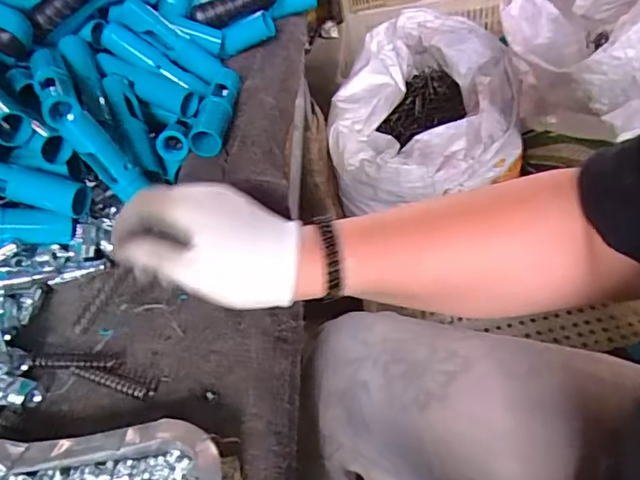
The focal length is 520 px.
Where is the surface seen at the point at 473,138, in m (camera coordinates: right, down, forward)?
(0.234, -0.155, 0.795)

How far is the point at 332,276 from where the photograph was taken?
0.335m

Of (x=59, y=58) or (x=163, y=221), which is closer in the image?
(x=163, y=221)

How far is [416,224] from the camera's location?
357mm

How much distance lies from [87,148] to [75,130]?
0.017m

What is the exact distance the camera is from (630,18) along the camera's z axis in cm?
65.0

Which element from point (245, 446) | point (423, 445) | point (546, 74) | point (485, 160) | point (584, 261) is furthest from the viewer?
point (485, 160)

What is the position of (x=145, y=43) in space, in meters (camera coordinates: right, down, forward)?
(-0.185, -0.208, 0.547)

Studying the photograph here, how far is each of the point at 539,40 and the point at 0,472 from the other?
0.840 meters

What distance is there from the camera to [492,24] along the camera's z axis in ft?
5.411

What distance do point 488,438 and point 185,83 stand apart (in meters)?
0.451

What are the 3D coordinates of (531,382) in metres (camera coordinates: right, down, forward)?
(0.172, 0.115, 0.423)

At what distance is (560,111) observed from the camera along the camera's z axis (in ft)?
2.604

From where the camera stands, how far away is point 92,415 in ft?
1.170

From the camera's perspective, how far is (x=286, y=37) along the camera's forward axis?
2.139ft

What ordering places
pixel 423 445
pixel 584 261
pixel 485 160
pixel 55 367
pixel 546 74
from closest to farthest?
pixel 584 261 < pixel 55 367 < pixel 423 445 < pixel 546 74 < pixel 485 160

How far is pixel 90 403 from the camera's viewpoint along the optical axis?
1.191 ft

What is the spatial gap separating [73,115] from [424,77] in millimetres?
847

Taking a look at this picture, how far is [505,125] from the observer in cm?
83.7

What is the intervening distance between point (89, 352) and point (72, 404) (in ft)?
0.144

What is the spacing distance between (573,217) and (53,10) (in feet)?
1.679

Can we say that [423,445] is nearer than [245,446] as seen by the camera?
No
